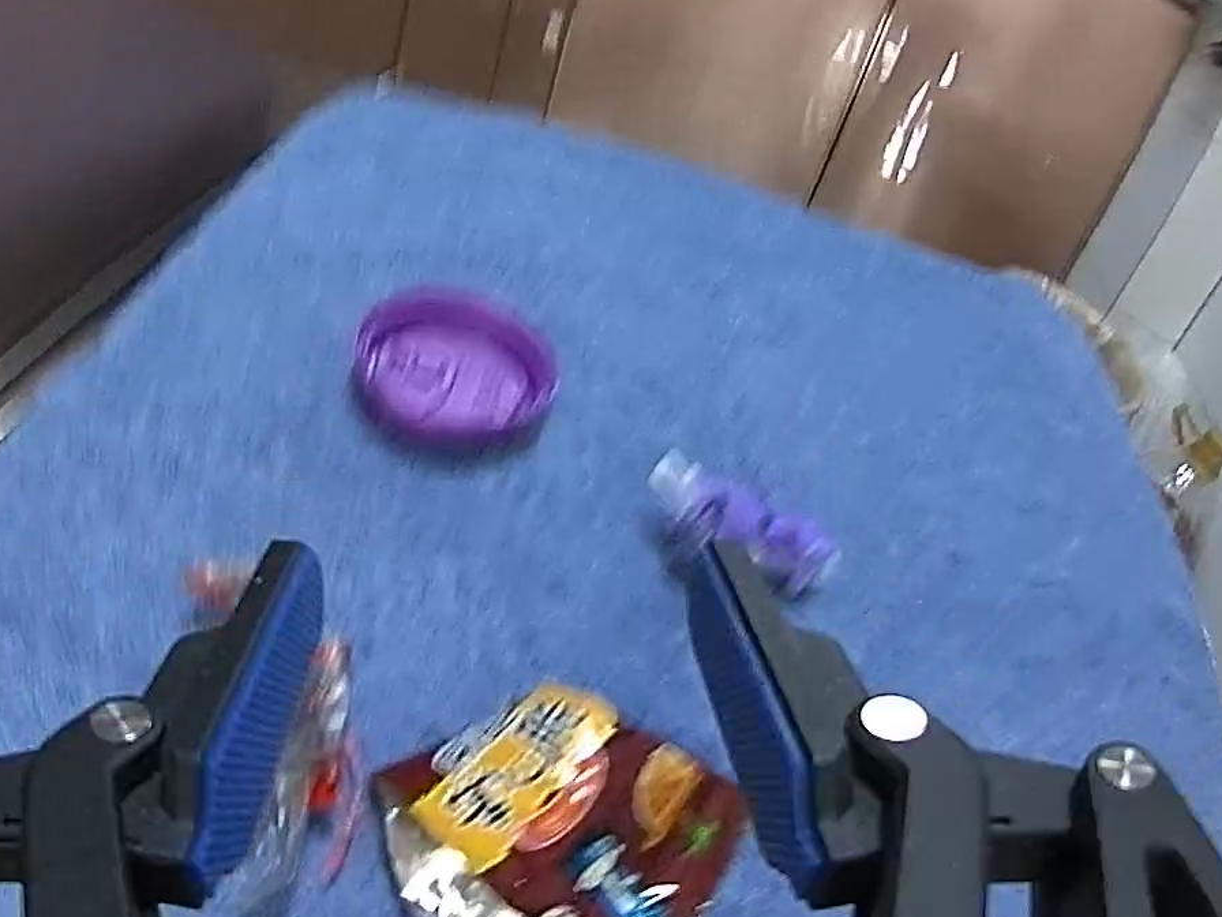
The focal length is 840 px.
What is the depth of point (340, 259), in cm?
42.3
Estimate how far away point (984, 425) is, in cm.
42.9
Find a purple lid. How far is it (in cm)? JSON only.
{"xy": [446, 370], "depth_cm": 37.0}
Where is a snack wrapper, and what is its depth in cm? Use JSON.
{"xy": [559, 850], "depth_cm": 19.4}
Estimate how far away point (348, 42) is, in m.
0.615
